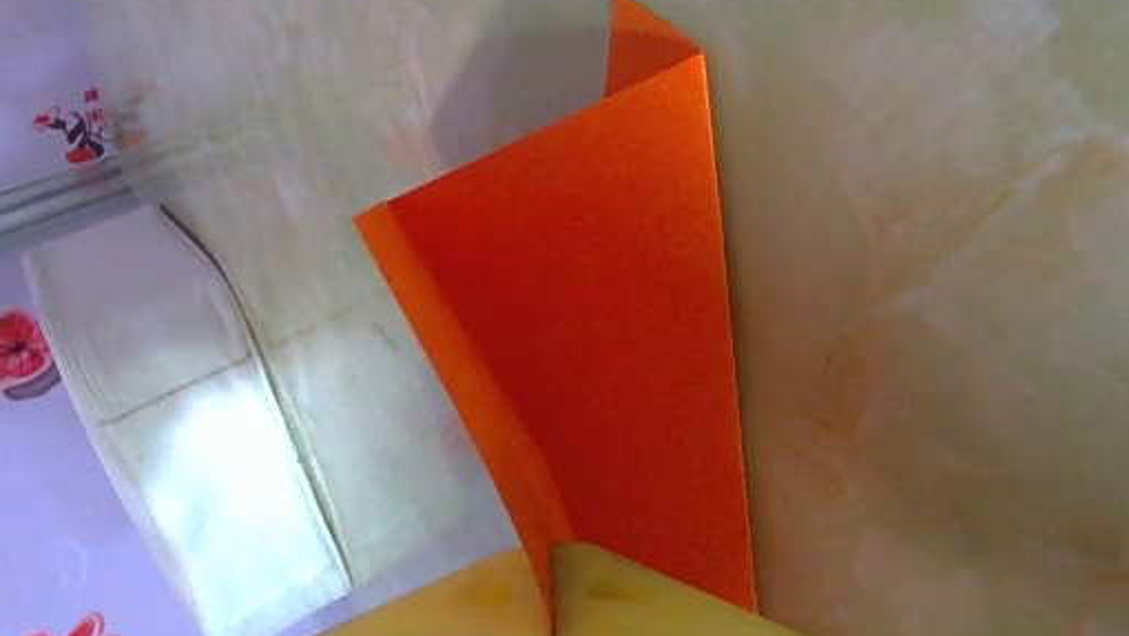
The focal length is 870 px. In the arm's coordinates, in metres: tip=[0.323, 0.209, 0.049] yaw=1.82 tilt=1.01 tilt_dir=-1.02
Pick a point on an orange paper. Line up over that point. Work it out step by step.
Orange paper: at (556, 271)
Where the gripper would land: (794, 433)
Error right in the picture ≈ -0.025 m
Error up in the picture ≈ 0.018 m
Picture right, in the arm's axes = (cos(yaw), sin(yaw)) = (cos(1.82), sin(1.82)) = (-0.247, 0.969)
Picture up, in the arm's axes = (-sin(yaw), cos(yaw)) = (-0.969, -0.247)
Move = error right × picture right + error up × picture up = -0.025 × (-0.247, 0.969) + 0.018 × (-0.969, -0.247) = (-0.011, -0.029) m
Goal = tip + move = (0.323, 0.209) + (-0.011, -0.029) = (0.312, 0.180) m
Length of the move = √((-0.011)² + (-0.029)²) = 0.031 m
Lined up before the move (within 0.02 m)? 0.031 ≥ 0.02, so no
